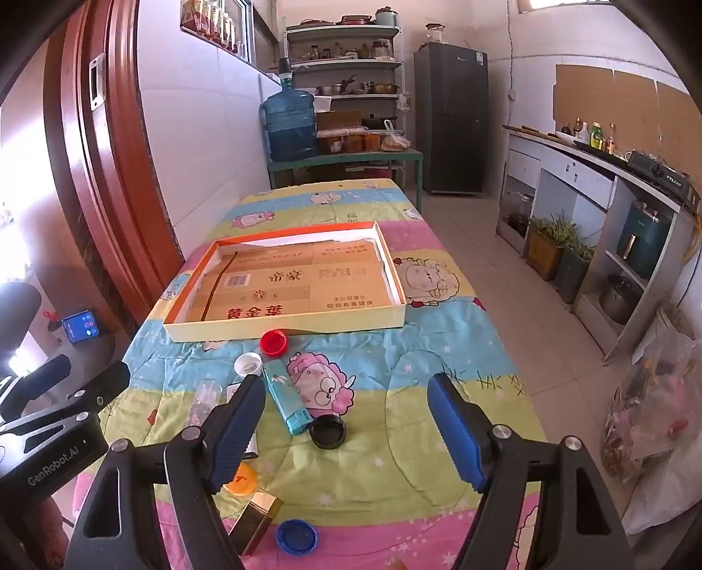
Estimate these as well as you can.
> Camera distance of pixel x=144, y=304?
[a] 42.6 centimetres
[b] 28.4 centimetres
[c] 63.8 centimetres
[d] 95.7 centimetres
[a]
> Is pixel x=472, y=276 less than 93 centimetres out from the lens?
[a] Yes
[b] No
[b]
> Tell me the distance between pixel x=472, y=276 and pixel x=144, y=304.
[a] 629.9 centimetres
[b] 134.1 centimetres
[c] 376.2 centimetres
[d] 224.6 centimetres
[b]
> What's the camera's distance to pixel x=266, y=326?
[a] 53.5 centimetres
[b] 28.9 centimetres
[b]
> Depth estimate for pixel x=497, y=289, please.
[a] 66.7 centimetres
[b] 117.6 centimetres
[b]
